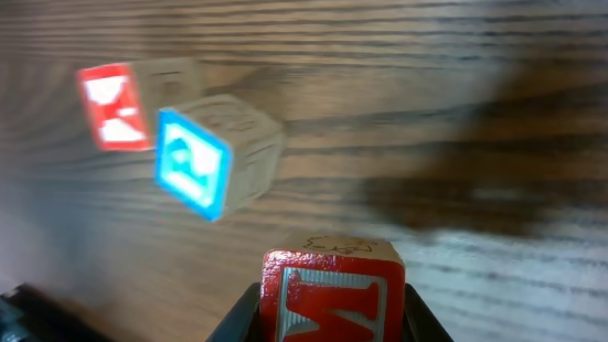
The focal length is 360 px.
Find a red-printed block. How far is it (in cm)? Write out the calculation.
Location: (333, 281)
Opposite edges: (260, 302), (401, 309)
Apparent span = √((401 − 260)² + (309 − 302)²) = 141 px
Actual span ≈ 3.0 cm
Depth = focal length × actual span ÷ apparent span = 360 × 3.0 ÷ 141 = 7.7 cm
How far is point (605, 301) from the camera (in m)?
0.10
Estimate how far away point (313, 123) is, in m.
0.12
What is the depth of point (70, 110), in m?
0.20
